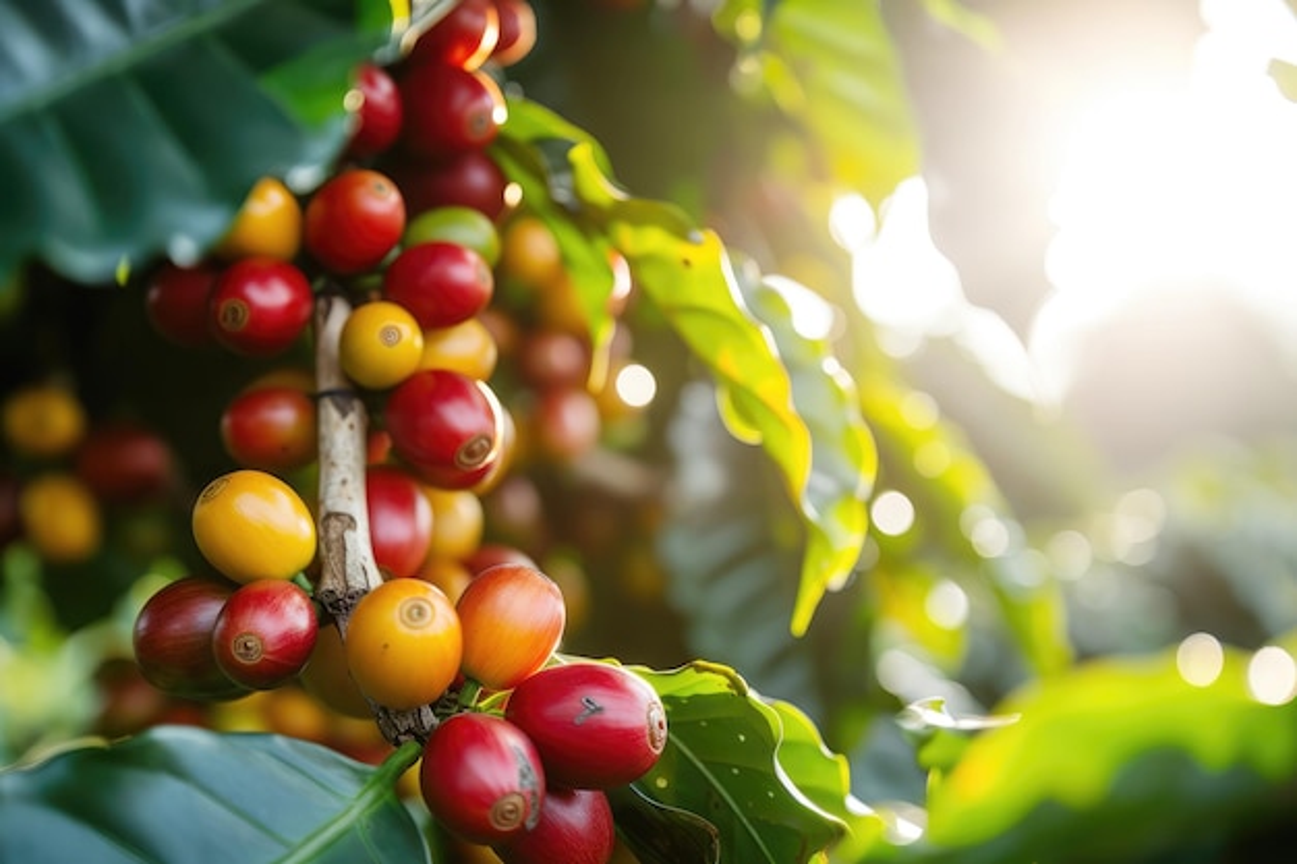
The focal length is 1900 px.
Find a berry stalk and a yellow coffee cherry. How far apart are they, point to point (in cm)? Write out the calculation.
Berry stalk: pixel (349, 502), depth ≈ 20.4 cm
Yellow coffee cherry: pixel (253, 527), depth ≈ 19.6 cm
Gap across the image ≈ 0.9 cm
Depth gap = 20.4 - 19.6 = 0.8 cm
Straight-line distance = √(gap across the image² + depth gap²) = √(0.9² + 0.8²) = 1.2 cm
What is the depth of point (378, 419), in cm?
21.8
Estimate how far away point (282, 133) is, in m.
0.205
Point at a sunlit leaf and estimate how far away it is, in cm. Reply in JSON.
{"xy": [717, 334], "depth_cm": 23.5}
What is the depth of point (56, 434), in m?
0.294
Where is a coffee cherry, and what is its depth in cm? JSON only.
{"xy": [591, 724], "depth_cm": 18.5}
